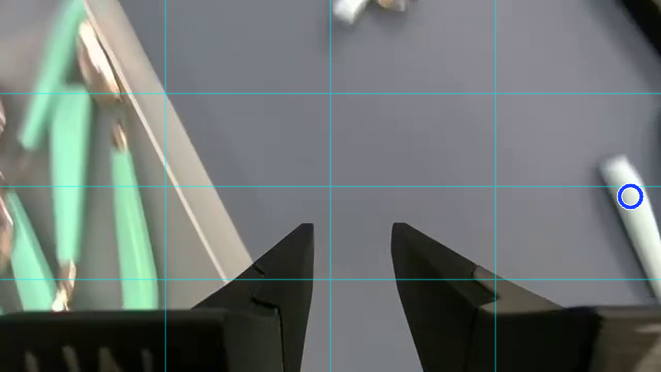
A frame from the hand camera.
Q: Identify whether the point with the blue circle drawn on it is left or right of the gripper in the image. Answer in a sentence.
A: Pretty sure it's right.
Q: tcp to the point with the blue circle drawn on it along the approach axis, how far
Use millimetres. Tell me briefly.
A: 88 millimeters forward.
